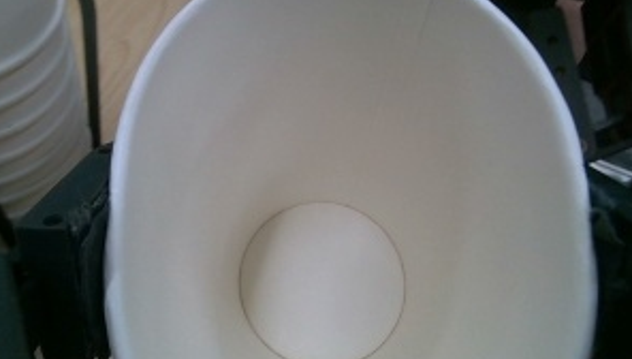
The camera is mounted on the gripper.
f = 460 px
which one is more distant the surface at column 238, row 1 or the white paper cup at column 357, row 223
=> white paper cup at column 357, row 223
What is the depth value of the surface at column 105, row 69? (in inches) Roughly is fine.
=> 13
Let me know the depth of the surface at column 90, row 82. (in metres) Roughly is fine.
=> 0.21
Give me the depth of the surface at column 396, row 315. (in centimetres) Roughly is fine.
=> 13
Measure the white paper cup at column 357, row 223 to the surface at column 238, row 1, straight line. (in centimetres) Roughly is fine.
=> 8
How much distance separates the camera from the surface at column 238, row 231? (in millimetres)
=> 130
